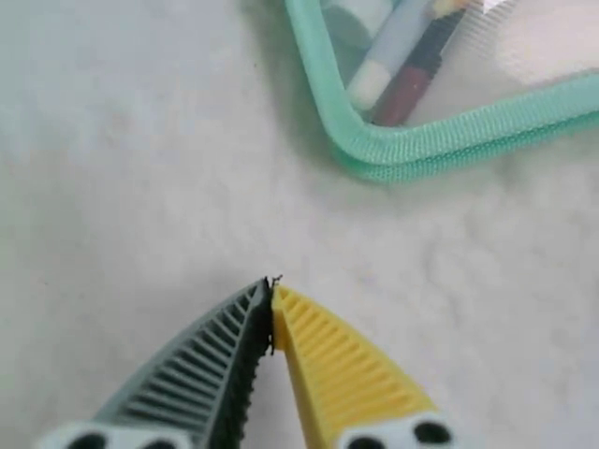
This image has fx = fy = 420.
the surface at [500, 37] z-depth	5.7 inches.
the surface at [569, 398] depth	5.1 inches.
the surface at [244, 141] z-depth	6.0 inches.
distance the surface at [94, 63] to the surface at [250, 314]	4.8 inches.
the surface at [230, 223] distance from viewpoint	5.9 inches.
